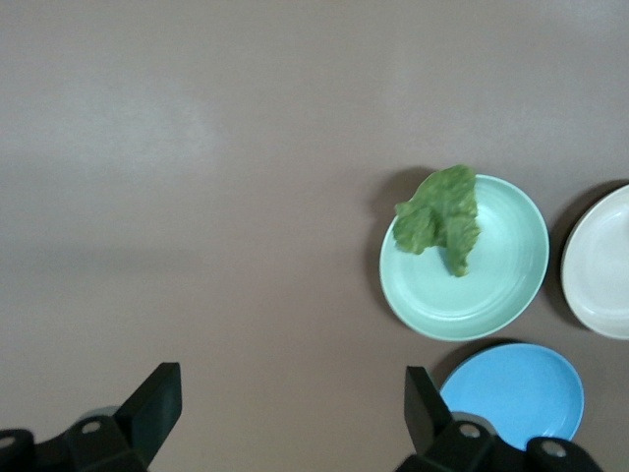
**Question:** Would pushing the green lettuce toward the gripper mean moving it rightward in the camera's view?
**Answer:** no

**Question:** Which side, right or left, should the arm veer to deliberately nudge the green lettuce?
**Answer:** right

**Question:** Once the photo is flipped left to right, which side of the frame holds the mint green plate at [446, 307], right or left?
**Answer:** left

